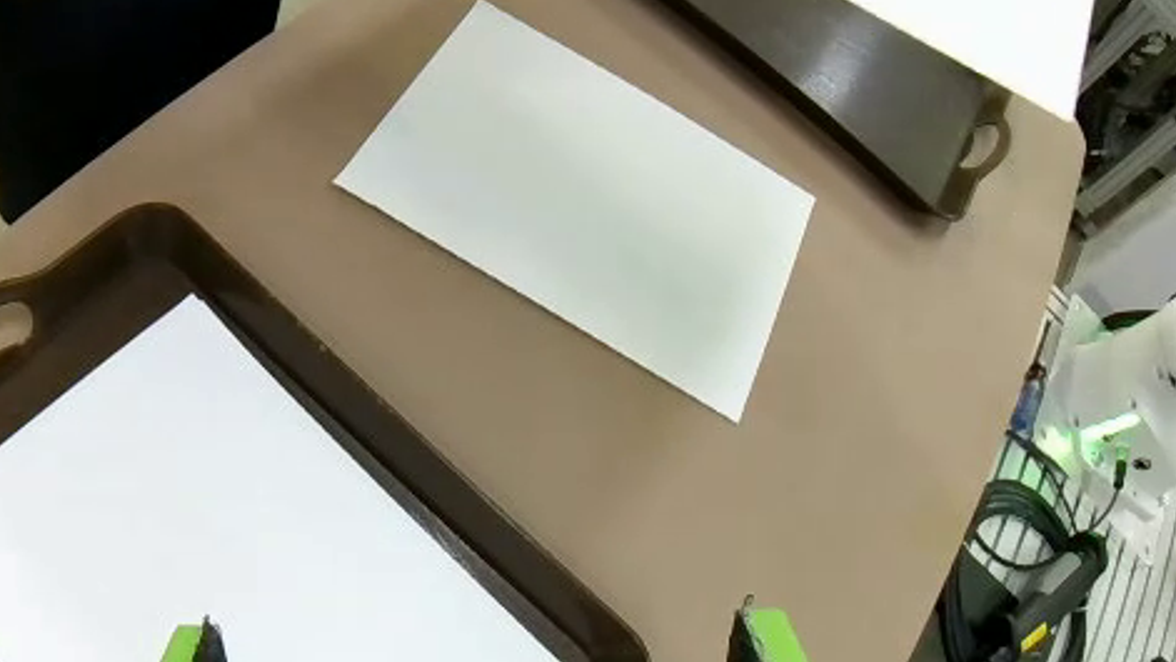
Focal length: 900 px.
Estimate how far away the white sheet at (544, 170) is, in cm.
62.4
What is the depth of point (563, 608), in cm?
47.6
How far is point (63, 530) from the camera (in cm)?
43.1
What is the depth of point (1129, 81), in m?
2.06
